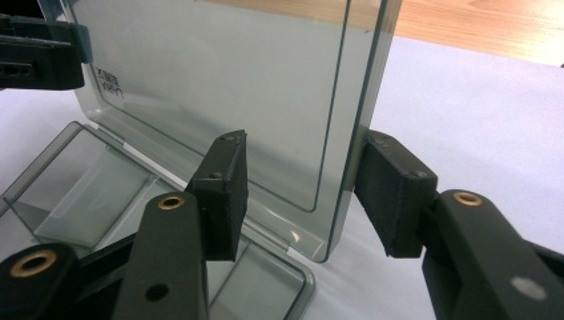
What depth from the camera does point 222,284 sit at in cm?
16.3

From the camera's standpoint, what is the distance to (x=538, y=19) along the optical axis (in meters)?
0.217

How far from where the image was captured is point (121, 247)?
0.068 metres

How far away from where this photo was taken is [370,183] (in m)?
0.096

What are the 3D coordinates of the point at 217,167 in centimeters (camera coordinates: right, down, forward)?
(-1.7, 0.2, 8.0)

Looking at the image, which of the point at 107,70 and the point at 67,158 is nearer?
the point at 107,70

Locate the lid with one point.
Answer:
(220,86)

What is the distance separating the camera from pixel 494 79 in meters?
0.180

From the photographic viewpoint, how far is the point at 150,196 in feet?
0.679

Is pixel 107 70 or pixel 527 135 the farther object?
pixel 107 70

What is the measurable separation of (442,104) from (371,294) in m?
0.122

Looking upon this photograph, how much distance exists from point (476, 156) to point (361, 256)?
86 mm

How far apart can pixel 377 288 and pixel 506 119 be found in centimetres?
12.3

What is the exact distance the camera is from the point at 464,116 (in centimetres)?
17.3

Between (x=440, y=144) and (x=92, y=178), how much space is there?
0.692ft

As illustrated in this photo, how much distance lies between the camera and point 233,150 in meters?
0.090

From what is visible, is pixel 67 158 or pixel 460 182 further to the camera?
pixel 67 158

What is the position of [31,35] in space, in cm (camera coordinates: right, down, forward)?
(-14.9, -7.5, 17.2)
